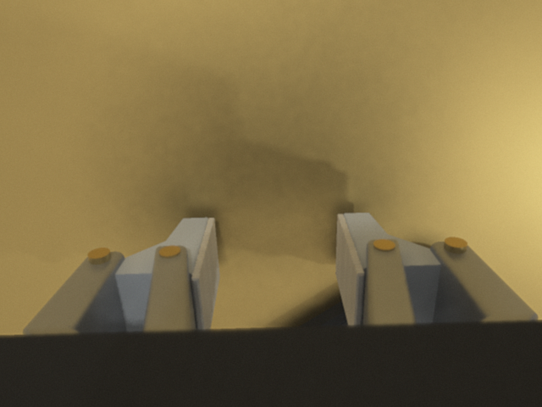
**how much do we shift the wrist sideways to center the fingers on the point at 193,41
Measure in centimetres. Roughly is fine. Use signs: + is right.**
-2

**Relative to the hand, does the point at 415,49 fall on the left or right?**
right

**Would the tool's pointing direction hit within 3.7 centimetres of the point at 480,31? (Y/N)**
N

